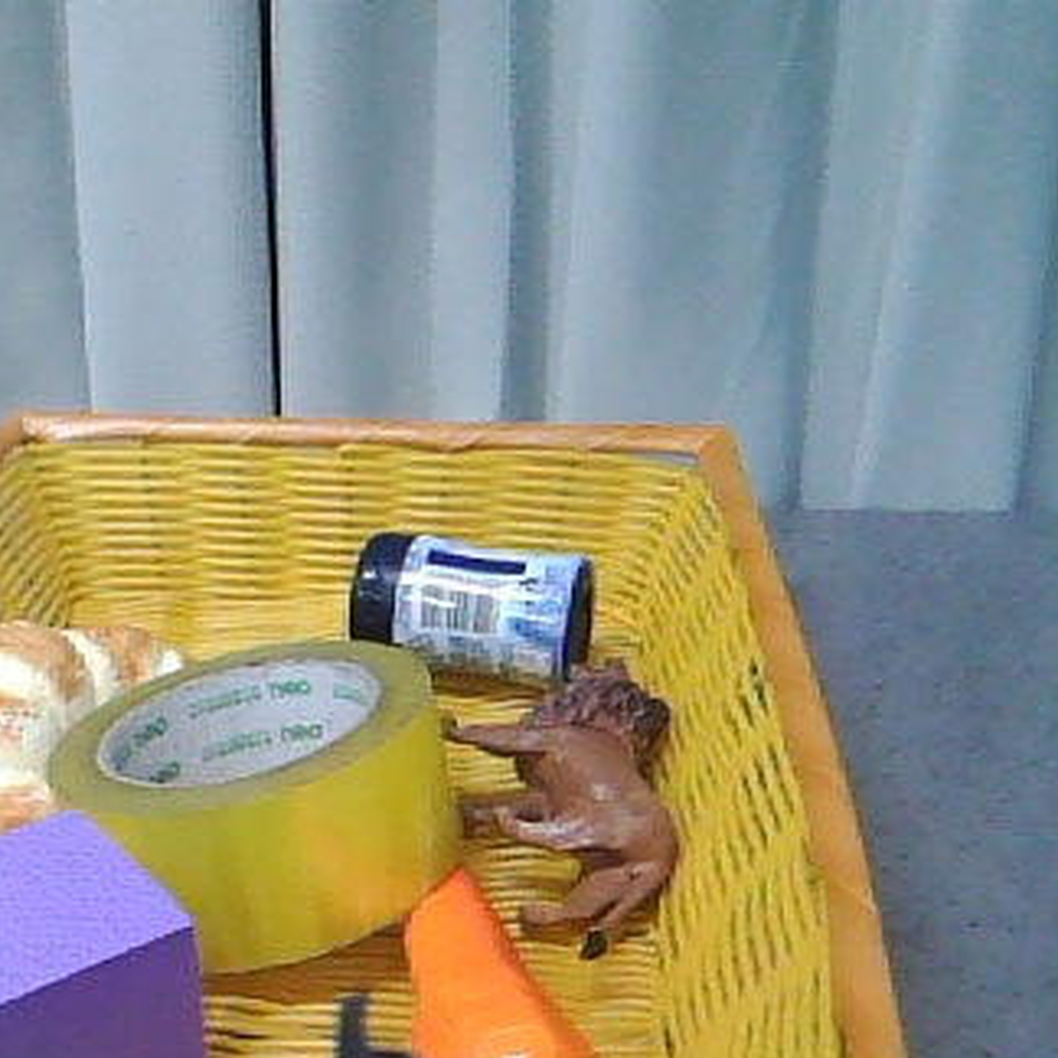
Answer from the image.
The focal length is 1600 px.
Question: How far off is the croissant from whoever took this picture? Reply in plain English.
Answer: The croissant appears at a camera distance of 0.479 metres.

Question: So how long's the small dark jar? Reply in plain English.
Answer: The overall length of the small dark jar works out to 0.084 metres.

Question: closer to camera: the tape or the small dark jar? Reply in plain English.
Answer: In the comparison between the tape and the small dark jar, the closer to the camera is the tape.

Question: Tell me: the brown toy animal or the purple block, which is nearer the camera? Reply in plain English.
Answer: Looking at the brown toy animal and the purple block, what sits nearer the lens is the purple block.

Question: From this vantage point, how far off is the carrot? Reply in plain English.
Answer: The estimated depth of the carrot from the camera is 0.358 metres.

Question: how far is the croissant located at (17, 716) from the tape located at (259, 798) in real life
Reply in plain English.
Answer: In the real scene, the tape and the croissant are separated by 0.112 metres, point to point.

